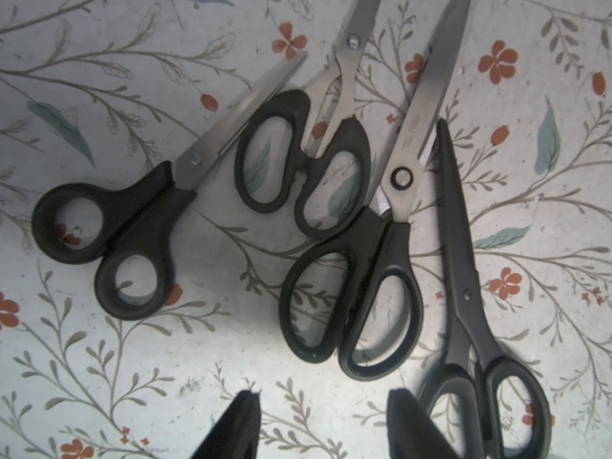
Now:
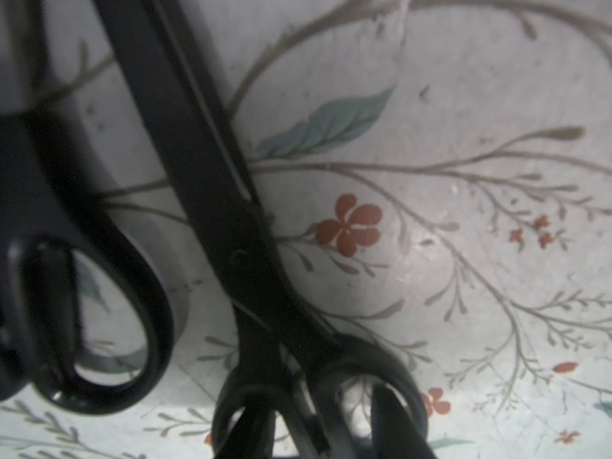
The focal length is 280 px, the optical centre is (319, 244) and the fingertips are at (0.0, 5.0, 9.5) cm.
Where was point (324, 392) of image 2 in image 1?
[492, 385]
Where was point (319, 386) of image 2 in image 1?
[489, 379]
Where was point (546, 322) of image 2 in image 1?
[608, 354]
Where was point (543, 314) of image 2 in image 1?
[605, 348]
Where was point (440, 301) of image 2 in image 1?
[548, 332]
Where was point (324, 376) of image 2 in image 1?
[490, 369]
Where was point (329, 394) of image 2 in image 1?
[494, 387]
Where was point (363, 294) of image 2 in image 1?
[508, 322]
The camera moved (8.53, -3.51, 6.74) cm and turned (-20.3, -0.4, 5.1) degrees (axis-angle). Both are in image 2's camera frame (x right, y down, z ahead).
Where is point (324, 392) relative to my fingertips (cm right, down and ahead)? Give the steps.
In image 1: (492, 385)
Lens distortion: small
Without the rotation = (492, 385) rotated by (20.3, 0.4, -5.1) degrees = (485, 262)
Parallax in x = 485 - 324 = 161 px
Pixels from centre = 485 - 319 = 166 px
Depth = (focal length × move right - pixels from centre × move ahead) / parallax = (280 × 8.53 - 166 × 6.74) / 161 = (2388.4 - 1118.84) / 161 = 1269.56 / 161 = 7.9 cm
Right of the camera ≈ 0.1 cm
Down from the camera ≈ 3.9 cm
Offset = (right, down, depth) - fingertips = (0.1, 3.9, 7.9) - (0.0, 5.0, 9.5) = (0.1, -1.1, -1.6) cm
Would the fingertips close on that exact spot? maybe
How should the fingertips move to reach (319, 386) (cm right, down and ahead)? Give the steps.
In image 1: (489, 379)
Lens distortion: small
Without the rotation = (489, 379) rotated by (20.3, 0.4, -5.1) degrees = (483, 257)
Parallax in x = 483 - 319 = 164 px
Pixels from centre = 483 - 319 = 164 px
Depth = (focal length × move right - pixels from centre × move ahead) / parallax = (280 × 8.53 - 164 × 6.74) / 164 = (2388.4 - 1105.36) / 164 = 1283.04 / 164 = 7.8 cm
Right of the camera ≈ 0.0 cm
Down from the camera ≈ 3.7 cm
Offset = (right, down, depth) - fingertips = (0.0, 3.7, 7.8) - (0.0, 5.0, 9.5) = (0.0, -1.3, -1.7) cm
Would the fingertips close on that exact spot? no
